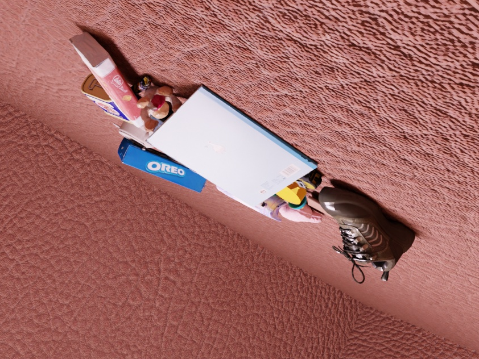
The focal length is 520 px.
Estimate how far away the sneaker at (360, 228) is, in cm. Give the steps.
Edge pixels: (317, 194), (401, 256)
True size parallel to the image plane: about 19.7 cm
Size in pixels = sqrt((401 - 317)^2 + (256 - 194)^2) = 104 px
Depth = focal length * true size / size in pixels = 520 * 19.7 / 104 = 98.5 cm
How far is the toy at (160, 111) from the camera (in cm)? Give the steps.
Edge pixels: (141, 117), (173, 89)
True size parallel to the image plane: about 7.9 cm
Size in pixels = sqrt((173 - 141)^2 + (117 - 89)^2) = 43 px
Depth = focal length * true size / size in pixels = 520 * 7.9 / 43 = 95.5 cm
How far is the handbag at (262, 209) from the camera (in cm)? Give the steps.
Edge pixels: (216, 188), (281, 218)
True size parallel to the image plane: about 16.9 cm
Size in pixels = sqrt((281 - 216)^2 + (218 - 188)^2) = 72 px
Depth = focal length * true size / size in pixels = 520 * 16.9 / 72 = 122.1 cm
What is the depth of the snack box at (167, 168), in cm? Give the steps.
Edge pixels: (118, 148), (204, 185)
True size parallel to the image plane: about 26.9 cm
Size in pixels = sqrt((204 - 118)^2 + (185 - 148)^2) = 94 px
Depth = focal length * true size / size in pixels = 520 * 26.9 / 94 = 148.8 cm
